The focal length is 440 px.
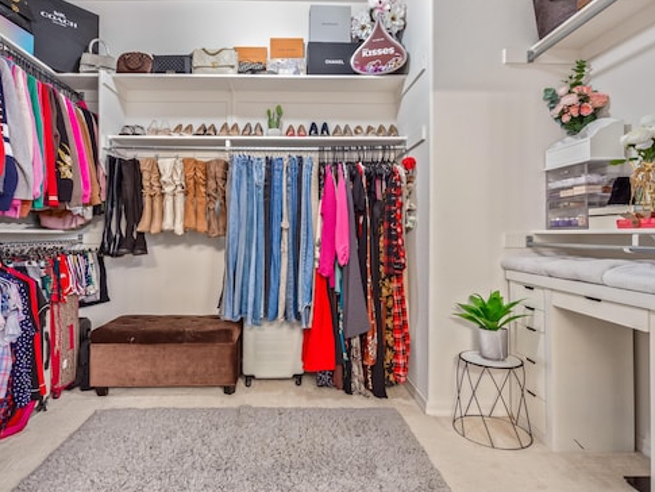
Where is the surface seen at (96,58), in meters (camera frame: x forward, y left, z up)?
(2.69, 1.50, 1.21)

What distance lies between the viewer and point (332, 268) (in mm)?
2641

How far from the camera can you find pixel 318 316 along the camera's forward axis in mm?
2709

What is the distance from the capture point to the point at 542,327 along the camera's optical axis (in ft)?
7.07

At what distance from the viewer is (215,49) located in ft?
9.93

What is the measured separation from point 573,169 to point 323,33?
1.75 m

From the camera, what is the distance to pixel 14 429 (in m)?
2.04

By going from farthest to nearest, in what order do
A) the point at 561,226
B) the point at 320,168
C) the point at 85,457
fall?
1. the point at 320,168
2. the point at 561,226
3. the point at 85,457

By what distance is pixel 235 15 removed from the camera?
312cm

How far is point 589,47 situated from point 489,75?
494 mm

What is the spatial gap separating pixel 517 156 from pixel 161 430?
2311 mm

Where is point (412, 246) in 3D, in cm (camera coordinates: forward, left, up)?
(273, -51, 0)

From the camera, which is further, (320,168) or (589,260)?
(320,168)

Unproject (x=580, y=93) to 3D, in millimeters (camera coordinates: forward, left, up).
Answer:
(2231, -1216, 741)

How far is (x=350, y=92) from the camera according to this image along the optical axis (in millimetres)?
3170

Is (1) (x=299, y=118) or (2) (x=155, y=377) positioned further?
(1) (x=299, y=118)

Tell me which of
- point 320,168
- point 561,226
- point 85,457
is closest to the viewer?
point 85,457

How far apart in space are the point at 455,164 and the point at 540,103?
559 millimetres

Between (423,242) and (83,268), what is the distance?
2049mm

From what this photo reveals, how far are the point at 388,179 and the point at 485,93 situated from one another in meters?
0.68

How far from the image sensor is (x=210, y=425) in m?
2.20

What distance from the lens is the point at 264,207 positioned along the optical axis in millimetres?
2664

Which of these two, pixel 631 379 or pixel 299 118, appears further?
pixel 299 118
